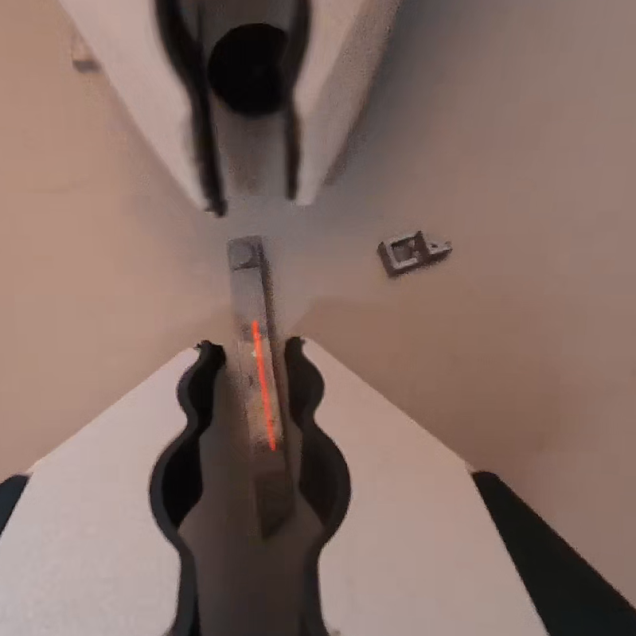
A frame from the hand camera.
Can you tell me whether the small grey bracket seen at (411, 252) or the spot at (242, 602) is closer to the camera? Answer in JSON.
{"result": "spot at (242, 602)"}
How far do you reckon the spot at (242, 602) is from the small grey bracket seen at (411, 252)? [centimeters] Answer in JSON.
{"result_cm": 9.2}
Is distance camera to the spot at (87, 154) smaller than 9 centimetres? Answer in JSON.
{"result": false}
In this picture, how far from the camera is the spot at (536, 333)? [centimeters] Answer in JSON.
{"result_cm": 15.8}
depth of the spot at (561, 500)
[centimeters] Answer in JSON.
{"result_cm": 14.9}
How far away from the viewer does the spot at (305, 322) sit? [centimeters] Answer in JSON.
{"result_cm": 15.6}
